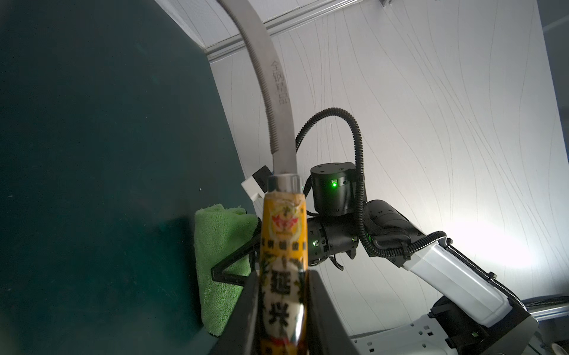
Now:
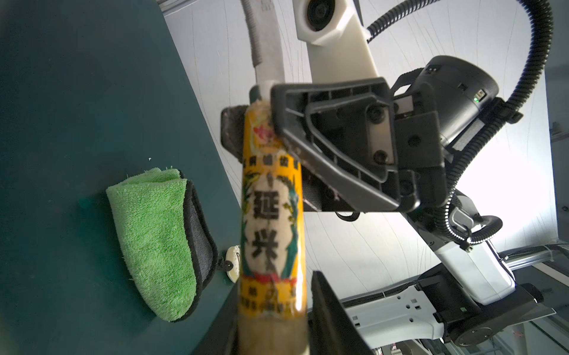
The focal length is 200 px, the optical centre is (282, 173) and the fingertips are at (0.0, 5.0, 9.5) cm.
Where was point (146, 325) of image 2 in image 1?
[195, 333]
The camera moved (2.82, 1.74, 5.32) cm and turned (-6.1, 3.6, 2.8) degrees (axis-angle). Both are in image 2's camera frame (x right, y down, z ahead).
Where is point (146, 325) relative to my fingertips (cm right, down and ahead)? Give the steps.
Same point in image 1: (195, 333)
Lens distortion: small
Without the rotation = (195, 333) rotated by (6.1, -3.6, -2.8) degrees = (194, 308)
Disparity in x = 194 − 146 = 48 px
Pixels from centre = 194 − 282 = -88 px
Depth = (focal length × move right − pixels from centre × move ahead) / disparity = (200 × 2.82 − (-88) × 5.32) / 48 = (564 − (-468.16)) / 48 = 1032.16 / 48 = 21.5 cm
Right of the camera ≈ -14.7 cm
Down from the camera ≈ 15.5 cm
Offset = (right, down, depth) − fingertips = (-14.7, 15.5, 21.5) − (0.0, 5.0, 9.5) = (-14.7, 10.5, 12.0) cm
Between the fingers? no
